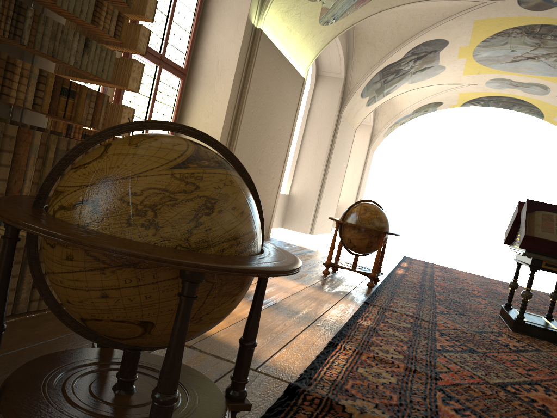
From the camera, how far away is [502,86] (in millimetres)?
19888

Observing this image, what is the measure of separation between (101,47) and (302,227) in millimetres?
12417

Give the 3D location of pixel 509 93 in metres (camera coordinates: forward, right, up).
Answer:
(20.73, 9.95, 5.36)

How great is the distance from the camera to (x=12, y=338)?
2.96 meters

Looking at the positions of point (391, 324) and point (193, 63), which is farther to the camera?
point (193, 63)

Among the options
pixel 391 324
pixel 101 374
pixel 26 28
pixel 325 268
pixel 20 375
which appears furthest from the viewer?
pixel 325 268

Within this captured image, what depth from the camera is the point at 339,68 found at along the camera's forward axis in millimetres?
15510

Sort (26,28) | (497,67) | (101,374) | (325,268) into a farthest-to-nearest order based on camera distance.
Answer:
(497,67) > (325,268) > (26,28) > (101,374)

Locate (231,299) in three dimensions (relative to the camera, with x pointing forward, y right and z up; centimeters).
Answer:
(192, -19, -32)

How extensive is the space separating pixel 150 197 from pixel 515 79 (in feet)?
66.7

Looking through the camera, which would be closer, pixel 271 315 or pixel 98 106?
pixel 98 106

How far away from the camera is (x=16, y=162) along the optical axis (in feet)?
11.2

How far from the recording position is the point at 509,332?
6.87 metres

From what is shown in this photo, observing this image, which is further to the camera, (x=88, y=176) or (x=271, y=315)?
(x=271, y=315)

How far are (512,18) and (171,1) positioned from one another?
34.2 ft

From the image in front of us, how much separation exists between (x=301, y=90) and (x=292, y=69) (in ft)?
3.12

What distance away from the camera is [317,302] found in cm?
599

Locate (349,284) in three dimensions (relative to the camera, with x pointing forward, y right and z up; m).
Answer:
(7.90, 1.16, -1.09)

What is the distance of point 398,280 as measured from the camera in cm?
970

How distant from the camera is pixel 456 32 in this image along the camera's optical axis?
1450 cm

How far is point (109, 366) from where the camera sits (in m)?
2.34

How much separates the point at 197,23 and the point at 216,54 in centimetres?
61

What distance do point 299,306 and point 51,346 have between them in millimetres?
3101
